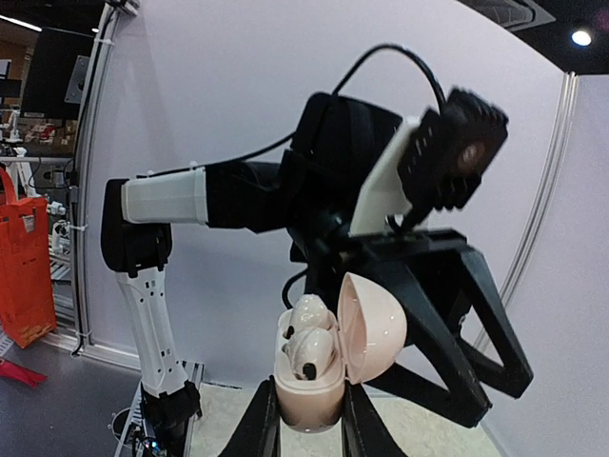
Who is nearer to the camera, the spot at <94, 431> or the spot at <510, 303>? The spot at <94, 431>
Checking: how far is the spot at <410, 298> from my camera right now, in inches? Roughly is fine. Approx. 5 inches
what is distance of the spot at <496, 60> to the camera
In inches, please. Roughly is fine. Approx. 22 inches
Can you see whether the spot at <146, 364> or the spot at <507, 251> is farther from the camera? The spot at <507, 251>
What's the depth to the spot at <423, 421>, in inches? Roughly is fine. Approx. 26 inches
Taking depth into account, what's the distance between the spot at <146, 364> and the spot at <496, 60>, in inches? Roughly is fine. Approx. 34 inches
